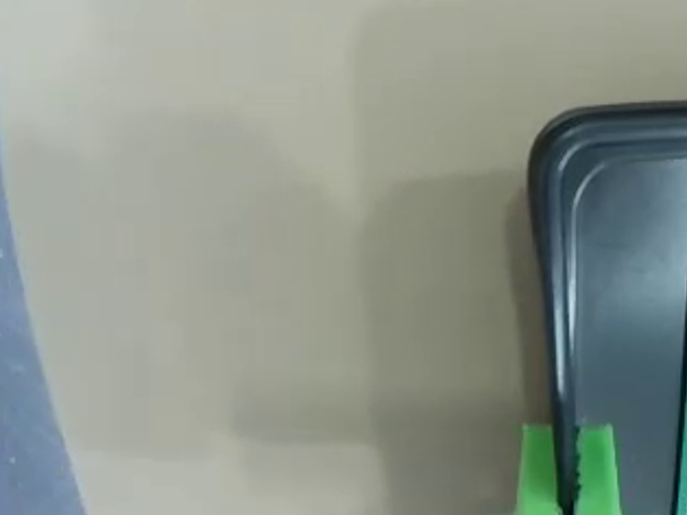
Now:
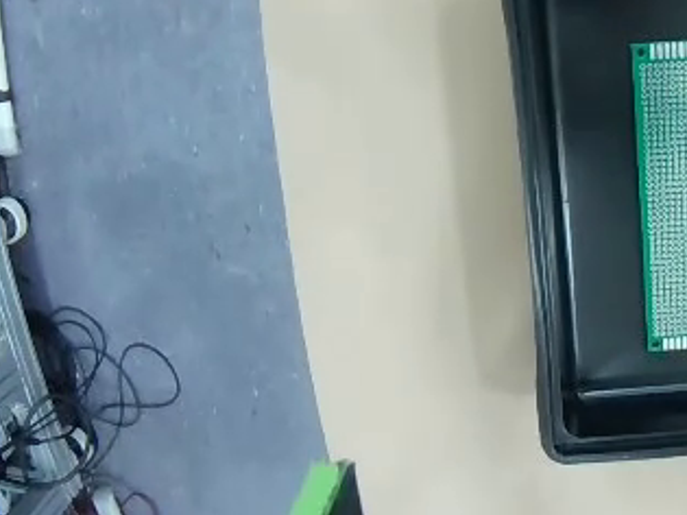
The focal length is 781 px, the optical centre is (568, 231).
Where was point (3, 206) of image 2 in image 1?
out of view
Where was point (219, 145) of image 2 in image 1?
out of view
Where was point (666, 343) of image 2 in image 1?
out of view
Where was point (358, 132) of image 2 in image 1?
[211, 408]
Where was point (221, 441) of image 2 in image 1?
out of view
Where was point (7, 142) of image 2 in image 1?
out of view
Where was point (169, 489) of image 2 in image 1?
out of view
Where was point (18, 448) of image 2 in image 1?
out of view
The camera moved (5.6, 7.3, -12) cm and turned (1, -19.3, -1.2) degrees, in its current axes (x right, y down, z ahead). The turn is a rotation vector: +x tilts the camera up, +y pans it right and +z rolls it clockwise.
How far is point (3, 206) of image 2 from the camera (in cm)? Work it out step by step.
Same point in image 1: out of view, so can't triangulate
Estimated depth: about 115.1 cm
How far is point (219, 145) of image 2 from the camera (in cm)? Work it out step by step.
Same point in image 1: out of view, so can't triangulate
Estimated depth: about 117.1 cm
